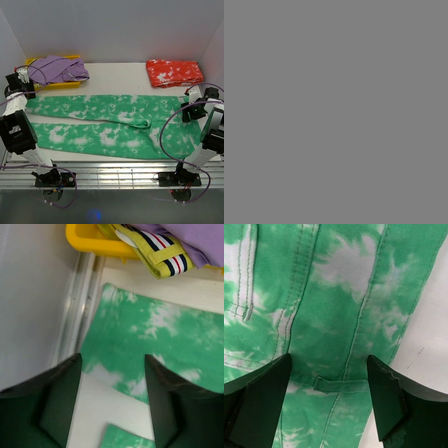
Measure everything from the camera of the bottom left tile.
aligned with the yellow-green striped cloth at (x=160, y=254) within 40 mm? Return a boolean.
False

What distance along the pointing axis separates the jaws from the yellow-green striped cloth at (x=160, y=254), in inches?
3.3

